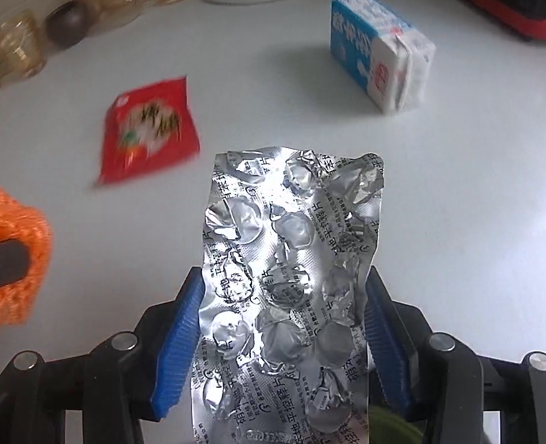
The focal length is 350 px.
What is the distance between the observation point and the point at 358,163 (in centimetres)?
13.4

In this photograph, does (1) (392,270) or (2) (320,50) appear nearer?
(1) (392,270)

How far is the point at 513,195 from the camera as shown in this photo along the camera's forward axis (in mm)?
224

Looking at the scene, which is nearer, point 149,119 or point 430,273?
point 430,273

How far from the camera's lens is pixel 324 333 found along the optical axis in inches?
4.32

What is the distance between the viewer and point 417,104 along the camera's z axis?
27.6 cm

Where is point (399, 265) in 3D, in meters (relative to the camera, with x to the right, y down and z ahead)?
(0.080, 0.029, 0.212)

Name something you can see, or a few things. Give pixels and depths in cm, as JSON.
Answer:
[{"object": "white countertop", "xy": [480, 211], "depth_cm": 22.2}]

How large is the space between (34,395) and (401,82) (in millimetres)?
283

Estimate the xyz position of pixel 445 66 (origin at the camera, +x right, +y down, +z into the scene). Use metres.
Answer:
(0.179, -0.158, 0.303)

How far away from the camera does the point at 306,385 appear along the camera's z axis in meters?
0.105

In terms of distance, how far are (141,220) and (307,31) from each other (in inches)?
10.79

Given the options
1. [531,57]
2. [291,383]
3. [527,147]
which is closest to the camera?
[291,383]

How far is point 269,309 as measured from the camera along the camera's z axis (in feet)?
0.371

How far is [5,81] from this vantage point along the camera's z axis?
410 mm

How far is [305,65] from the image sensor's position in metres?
0.320

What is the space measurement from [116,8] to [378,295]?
510 millimetres

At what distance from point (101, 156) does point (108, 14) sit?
0.277 m
